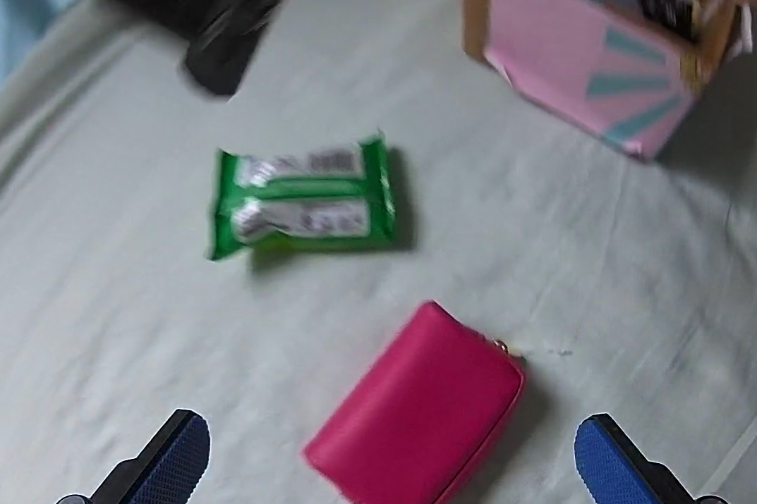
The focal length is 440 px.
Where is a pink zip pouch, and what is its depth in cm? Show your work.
Position in the image: (418, 416)
Edge pixels: (365, 373), (480, 465)
Apparent span = √((480 − 365)² + (465 − 373)²) = 147 px
Actual span ≈ 6.8 cm
Distance from the camera = focal length × actual span / apparent span = 440 × 6.8 / 147 = 20.4 cm
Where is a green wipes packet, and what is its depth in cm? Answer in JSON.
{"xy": [302, 195], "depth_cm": 23.4}
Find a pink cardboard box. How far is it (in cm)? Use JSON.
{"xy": [592, 50], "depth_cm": 20.7}
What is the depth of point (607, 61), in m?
0.207
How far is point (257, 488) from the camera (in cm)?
21.1
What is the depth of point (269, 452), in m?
0.217
